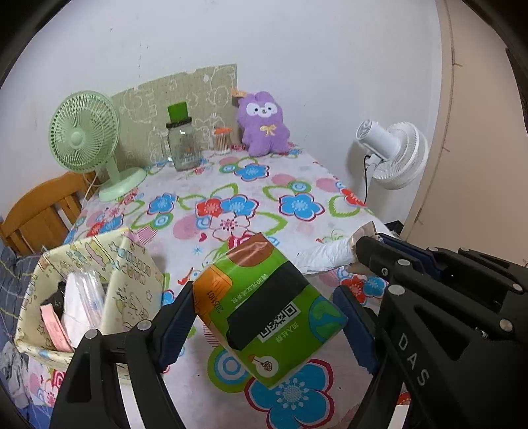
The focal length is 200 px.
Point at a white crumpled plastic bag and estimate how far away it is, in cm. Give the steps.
Pixel: (325, 257)
Edges: (332, 240), (343, 266)
Size in pixels = √((343 − 332)² + (266 − 240)²) = 28 px
Actual size ≈ 2.1 cm
Distance from the camera = focal length × actual size ÷ size in pixels = 200 × 2.1 ÷ 28 = 15.0 cm
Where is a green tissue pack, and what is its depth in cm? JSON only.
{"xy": [269, 312], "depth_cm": 9.2}
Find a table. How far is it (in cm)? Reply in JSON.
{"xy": [297, 185], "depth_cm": 41.5}
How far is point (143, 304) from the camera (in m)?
0.175
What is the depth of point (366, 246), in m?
0.119
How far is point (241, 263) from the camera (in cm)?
11.1
